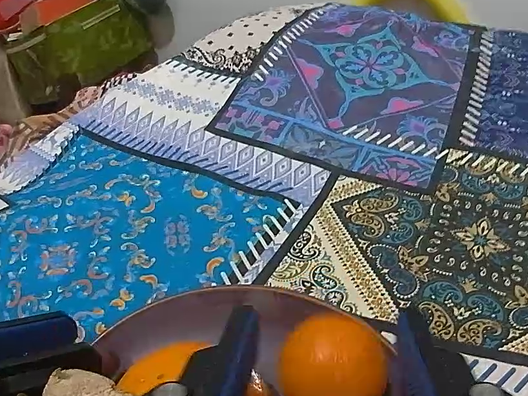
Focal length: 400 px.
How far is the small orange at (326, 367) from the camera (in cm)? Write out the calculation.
Actual size ≈ 4.1 cm
Opposite edges: (278, 367), (388, 367)
Size in pixels = 388 − 278 = 110 px
Depth = focal length × actual size / size in pixels = 400 × 4.1 / 110 = 14.9 cm
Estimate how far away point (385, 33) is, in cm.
40.1
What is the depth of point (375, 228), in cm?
26.8
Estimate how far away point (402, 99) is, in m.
0.356
